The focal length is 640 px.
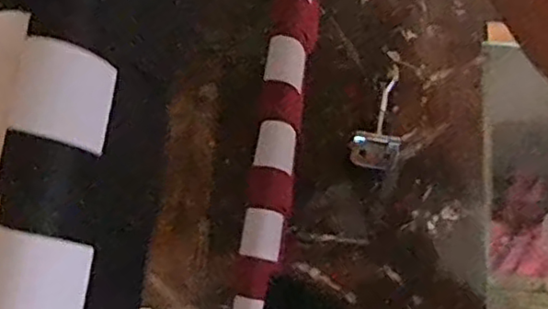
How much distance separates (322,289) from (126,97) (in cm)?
36.1

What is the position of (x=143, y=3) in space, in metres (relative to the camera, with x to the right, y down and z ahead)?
(-0.175, -0.203, 0.871)

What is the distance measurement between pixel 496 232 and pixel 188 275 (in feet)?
1.353

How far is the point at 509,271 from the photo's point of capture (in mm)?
830

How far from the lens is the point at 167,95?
0.876m

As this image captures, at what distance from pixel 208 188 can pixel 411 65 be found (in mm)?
333

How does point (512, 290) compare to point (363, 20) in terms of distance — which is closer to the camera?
point (512, 290)

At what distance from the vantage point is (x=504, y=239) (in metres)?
0.844

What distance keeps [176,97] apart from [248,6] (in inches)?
6.74

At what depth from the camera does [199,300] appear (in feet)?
2.778

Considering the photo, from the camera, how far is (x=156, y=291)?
2.756ft

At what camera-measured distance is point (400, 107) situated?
888 millimetres

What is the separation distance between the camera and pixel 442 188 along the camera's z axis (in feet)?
2.810

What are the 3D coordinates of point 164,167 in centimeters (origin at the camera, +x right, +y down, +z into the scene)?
(-14.9, 1.8, 87.2)

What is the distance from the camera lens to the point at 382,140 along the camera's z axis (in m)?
0.841

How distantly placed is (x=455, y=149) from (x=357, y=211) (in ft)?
0.539

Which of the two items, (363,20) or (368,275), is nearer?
(368,275)

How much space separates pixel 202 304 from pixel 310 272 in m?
0.149

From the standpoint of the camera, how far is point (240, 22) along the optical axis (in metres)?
0.922

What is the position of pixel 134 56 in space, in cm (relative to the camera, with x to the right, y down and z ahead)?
(-18.5, -13.0, 86.1)
